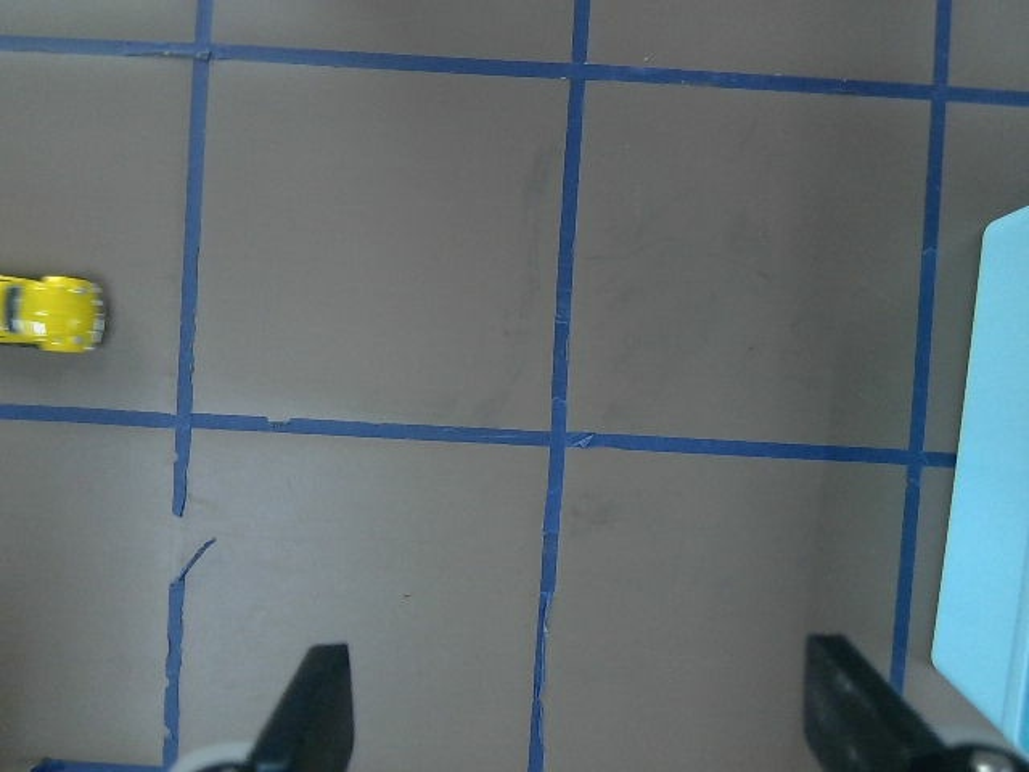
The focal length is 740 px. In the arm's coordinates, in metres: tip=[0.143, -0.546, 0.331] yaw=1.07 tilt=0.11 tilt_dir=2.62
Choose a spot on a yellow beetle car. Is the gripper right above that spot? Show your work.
Yellow beetle car: pixel (52, 312)
Spot straight below the gripper: (537, 484)
Error right in the image ≈ -0.298 m
Error up in the image ≈ 0.116 m
Image right, in the arm's axes = (cos(yaw), sin(yaw)) = (cos(1.07), sin(1.07)) = (0.480, 0.877)
Image up, in the arm's axes = (-sin(yaw), cos(yaw)) = (-0.877, 0.480)
Move = error right × image right + error up × image up = -0.298 × (0.480, 0.877) + 0.116 × (-0.877, 0.480) = (-0.245, -0.206) m
New position = tip + move = (0.143, -0.546) + (-0.245, -0.206) = (-0.102, -0.752) m
Distance to move = √((-0.245)² + (-0.206)²) = 0.320 m
Lined up (within 0.02 m)? 0.320 ≥ 0.02, so no
